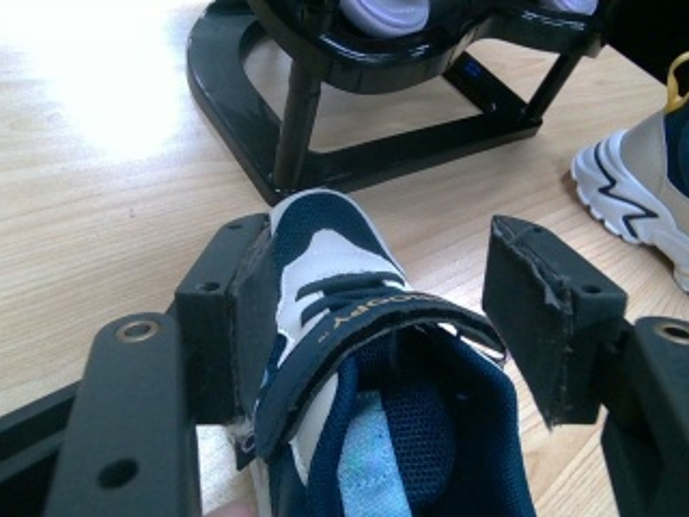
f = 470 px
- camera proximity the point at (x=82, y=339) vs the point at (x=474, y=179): point at (x=82, y=339)
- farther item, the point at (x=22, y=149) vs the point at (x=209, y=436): point at (x=22, y=149)
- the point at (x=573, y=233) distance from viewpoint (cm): 33.7
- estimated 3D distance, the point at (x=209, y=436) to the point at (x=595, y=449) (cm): 18.9
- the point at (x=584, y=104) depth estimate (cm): 47.0
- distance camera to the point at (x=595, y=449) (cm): 23.4
